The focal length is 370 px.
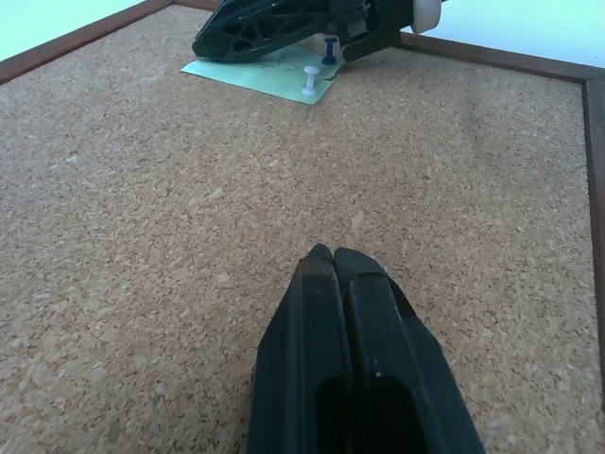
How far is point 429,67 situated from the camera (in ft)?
0.65

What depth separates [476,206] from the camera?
0.13 m

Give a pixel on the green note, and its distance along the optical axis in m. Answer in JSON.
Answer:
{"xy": [261, 73], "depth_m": 0.188}

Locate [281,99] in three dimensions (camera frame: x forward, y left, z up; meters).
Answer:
(0.171, 0.010, 0.061)

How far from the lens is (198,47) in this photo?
190 millimetres

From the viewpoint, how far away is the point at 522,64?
196 millimetres

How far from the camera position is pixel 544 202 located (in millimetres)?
128

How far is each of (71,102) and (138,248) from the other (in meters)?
0.10

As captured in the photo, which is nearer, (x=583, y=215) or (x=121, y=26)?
(x=583, y=215)

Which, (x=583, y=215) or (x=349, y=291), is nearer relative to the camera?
(x=349, y=291)

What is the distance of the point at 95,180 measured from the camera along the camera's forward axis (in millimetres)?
132

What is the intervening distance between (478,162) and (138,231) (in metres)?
0.13

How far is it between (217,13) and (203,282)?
147 mm

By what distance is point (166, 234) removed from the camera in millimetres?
116

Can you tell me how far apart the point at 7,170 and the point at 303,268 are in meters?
0.12

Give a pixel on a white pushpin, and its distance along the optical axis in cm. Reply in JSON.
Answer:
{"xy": [310, 79], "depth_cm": 17.2}

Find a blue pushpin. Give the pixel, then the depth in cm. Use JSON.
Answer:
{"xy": [330, 49], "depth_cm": 19.3}

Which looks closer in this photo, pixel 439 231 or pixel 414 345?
pixel 414 345

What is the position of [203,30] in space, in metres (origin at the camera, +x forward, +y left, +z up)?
(0.185, 0.050, 0.101)

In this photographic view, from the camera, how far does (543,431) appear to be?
0.263ft
